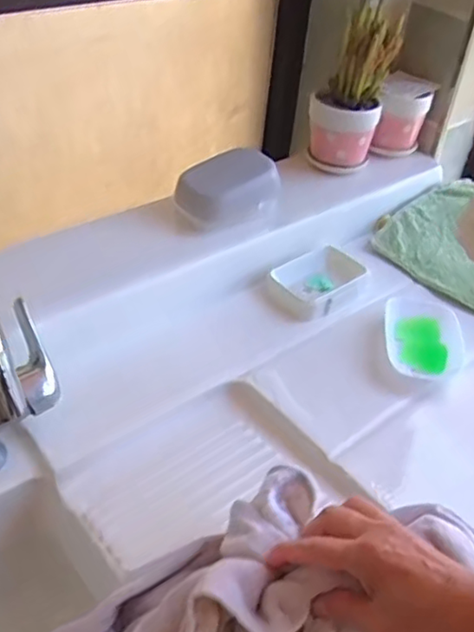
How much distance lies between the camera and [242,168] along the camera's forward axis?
2.480 feet

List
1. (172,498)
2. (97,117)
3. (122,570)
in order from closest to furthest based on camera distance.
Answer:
1. (122,570)
2. (172,498)
3. (97,117)

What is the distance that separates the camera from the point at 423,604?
36.5cm

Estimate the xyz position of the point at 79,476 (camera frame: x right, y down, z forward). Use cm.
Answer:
(-14.7, 15.0, 58.5)

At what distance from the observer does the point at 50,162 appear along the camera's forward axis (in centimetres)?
84.4

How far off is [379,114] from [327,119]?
74 mm

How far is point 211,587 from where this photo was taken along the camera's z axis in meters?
0.39

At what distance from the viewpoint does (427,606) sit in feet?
1.19

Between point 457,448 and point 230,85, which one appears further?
point 230,85

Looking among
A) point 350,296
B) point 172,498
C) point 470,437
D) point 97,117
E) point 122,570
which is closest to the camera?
point 122,570

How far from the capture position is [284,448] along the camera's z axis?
2.001 feet

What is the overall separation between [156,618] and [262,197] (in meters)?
0.50

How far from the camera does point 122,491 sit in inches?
22.87

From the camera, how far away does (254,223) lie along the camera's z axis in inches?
30.29

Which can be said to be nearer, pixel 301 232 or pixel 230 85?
pixel 301 232

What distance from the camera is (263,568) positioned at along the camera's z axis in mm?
426

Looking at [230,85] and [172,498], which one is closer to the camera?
[172,498]

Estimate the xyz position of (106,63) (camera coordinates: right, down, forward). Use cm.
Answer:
(-16.3, -31.5, 80.2)

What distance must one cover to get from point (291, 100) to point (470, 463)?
2.073 feet

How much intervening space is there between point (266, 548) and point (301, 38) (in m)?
0.77

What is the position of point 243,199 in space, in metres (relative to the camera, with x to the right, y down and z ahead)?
(0.009, -0.140, 0.761)

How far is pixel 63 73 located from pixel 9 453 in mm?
472

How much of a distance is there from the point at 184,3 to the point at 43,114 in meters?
0.23
